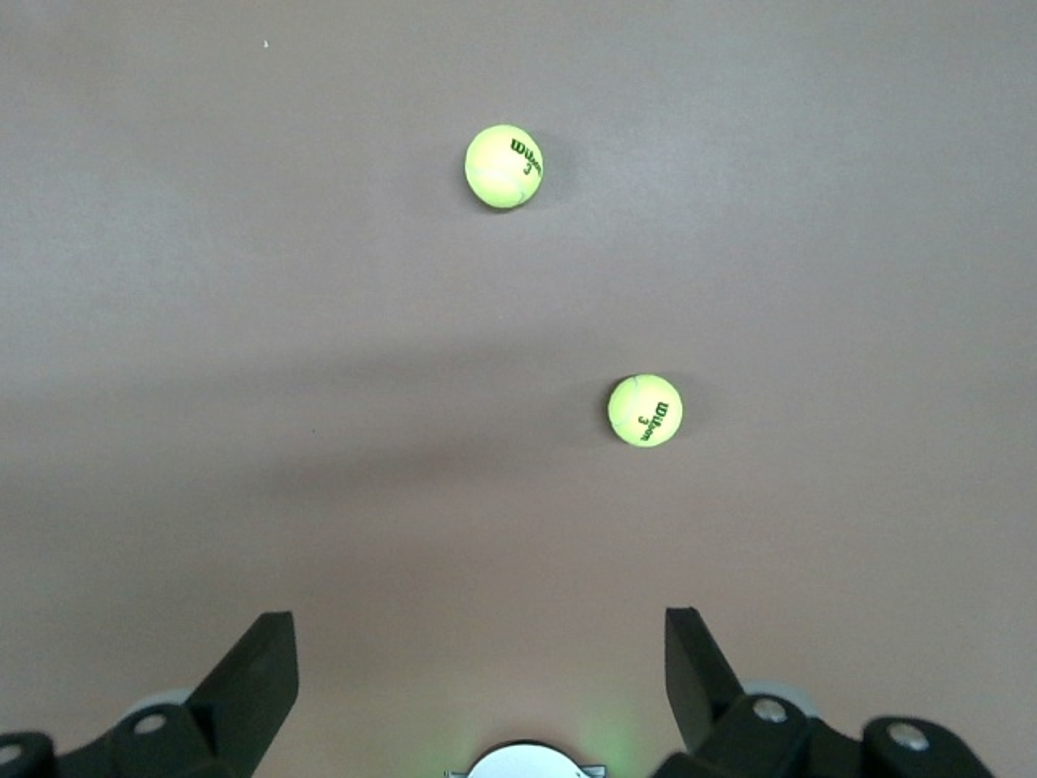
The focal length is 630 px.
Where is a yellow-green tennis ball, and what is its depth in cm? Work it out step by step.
Pixel: (503, 161)
Edge pixels: (486, 130), (521, 201)
Span in the image = √((521 − 486)² + (201 − 130)²) = 79 px
Physical span ≈ 6.5 cm
Depth = focal length × physical span ÷ span in the image = 630 × 6.5 ÷ 79 = 51.8 cm
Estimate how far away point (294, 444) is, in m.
0.643
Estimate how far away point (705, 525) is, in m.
0.651
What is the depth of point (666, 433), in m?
0.573
